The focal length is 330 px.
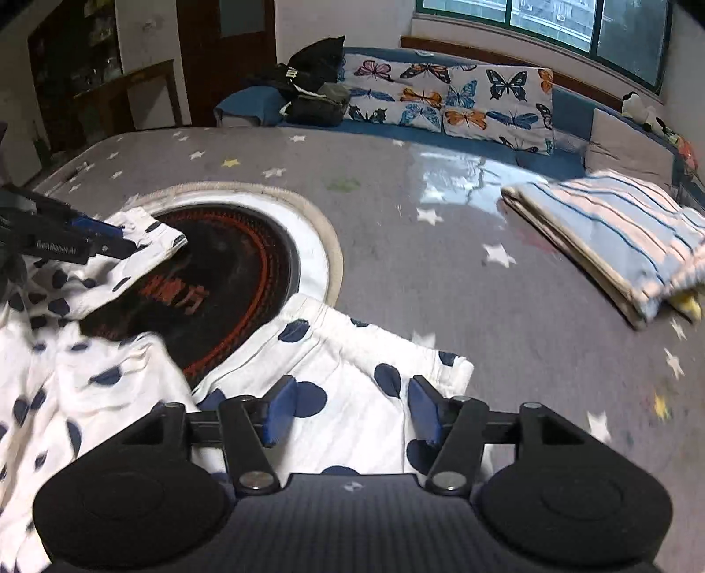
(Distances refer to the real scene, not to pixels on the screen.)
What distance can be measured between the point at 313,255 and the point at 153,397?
15.0 centimetres

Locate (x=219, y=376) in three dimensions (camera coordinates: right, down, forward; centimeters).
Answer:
(-6.9, 3.7, 15.6)

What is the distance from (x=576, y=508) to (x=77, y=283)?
0.326m

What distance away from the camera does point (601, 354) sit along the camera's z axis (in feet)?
0.584

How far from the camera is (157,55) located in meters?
1.714

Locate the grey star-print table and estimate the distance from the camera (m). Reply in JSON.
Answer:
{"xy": [397, 247], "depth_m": 0.245}

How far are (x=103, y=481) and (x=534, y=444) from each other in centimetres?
9.8

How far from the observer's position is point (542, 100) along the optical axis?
47.56 inches

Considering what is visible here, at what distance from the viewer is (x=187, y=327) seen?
0.197 m

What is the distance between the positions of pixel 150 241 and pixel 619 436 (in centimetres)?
38.0

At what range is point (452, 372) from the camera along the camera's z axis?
14.7 centimetres

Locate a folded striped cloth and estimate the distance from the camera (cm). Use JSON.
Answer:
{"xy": [617, 234], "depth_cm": 21.3}

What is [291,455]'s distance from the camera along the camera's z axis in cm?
12.5

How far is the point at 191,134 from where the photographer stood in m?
0.454

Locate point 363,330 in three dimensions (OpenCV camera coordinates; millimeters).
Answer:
(5, 13, 162)

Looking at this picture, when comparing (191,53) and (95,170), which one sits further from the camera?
(191,53)

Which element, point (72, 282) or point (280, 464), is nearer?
point (280, 464)

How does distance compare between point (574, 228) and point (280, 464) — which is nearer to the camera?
point (280, 464)

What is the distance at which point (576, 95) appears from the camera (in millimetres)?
1178
